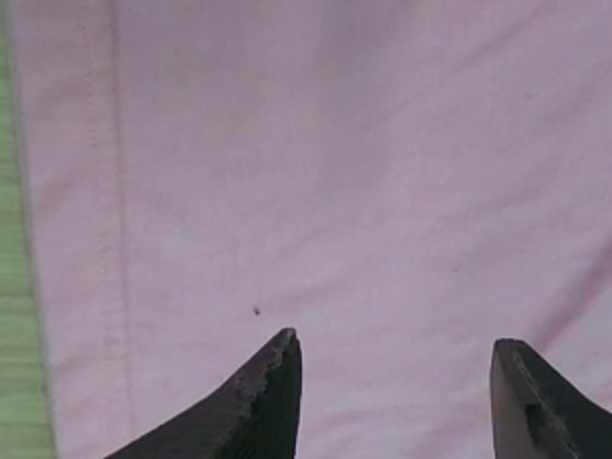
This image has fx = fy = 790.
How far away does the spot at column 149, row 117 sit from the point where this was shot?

About 210mm.

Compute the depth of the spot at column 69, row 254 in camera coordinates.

About 226mm.

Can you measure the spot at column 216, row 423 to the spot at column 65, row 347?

About 152mm.

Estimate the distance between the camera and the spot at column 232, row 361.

About 249mm.

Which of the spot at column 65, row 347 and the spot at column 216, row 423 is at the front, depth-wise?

The spot at column 216, row 423.

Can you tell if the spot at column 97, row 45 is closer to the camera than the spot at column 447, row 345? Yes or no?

Yes.

